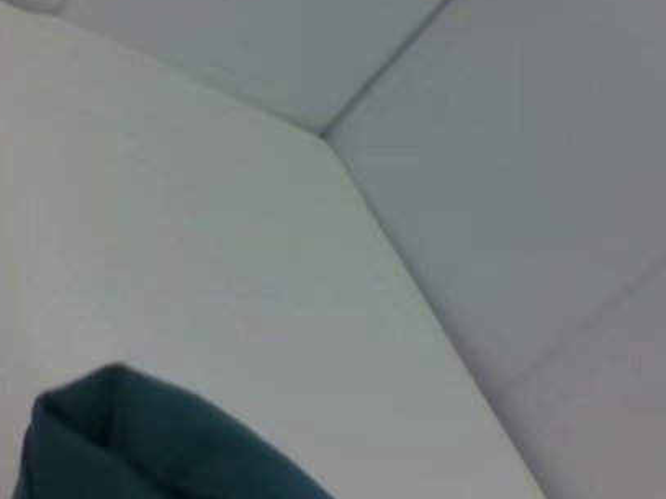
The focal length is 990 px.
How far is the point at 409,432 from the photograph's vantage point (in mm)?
814

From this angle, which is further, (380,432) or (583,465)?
(583,465)

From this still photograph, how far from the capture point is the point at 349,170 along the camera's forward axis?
1145mm

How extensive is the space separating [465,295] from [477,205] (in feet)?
0.302

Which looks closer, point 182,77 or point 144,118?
point 144,118

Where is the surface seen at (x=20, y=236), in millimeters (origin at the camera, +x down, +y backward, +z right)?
(-8, -636, -203)

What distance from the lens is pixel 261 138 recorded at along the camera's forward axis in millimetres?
1038

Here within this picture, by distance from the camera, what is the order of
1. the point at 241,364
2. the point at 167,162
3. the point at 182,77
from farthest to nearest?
the point at 182,77 > the point at 167,162 > the point at 241,364

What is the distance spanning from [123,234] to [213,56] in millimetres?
348

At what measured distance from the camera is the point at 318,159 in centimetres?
111.1

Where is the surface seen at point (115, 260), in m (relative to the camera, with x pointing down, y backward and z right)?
(0.008, -0.692, -0.153)

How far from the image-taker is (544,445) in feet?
3.048

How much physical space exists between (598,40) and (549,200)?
158 mm

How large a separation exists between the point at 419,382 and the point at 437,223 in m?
0.218

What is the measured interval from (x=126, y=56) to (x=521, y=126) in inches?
15.51

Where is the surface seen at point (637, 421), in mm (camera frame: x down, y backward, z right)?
(145, -878, 255)

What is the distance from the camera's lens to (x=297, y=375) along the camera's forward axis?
2.477 ft

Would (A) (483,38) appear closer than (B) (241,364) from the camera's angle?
No

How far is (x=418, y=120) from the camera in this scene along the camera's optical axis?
3.585 ft

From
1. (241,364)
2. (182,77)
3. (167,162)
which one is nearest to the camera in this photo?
(241,364)

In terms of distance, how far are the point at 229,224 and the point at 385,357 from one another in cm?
17.9

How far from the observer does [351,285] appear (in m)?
0.937

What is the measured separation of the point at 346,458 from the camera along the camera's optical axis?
719 mm
